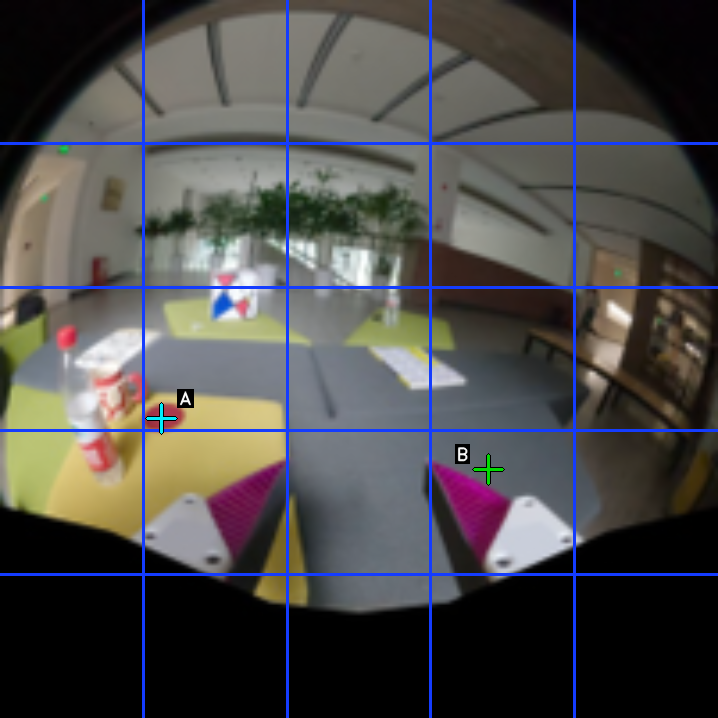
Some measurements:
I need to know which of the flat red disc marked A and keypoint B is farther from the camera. That's keypoint B.
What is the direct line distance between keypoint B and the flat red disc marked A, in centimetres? Roughly 65.2 cm in a straight line.
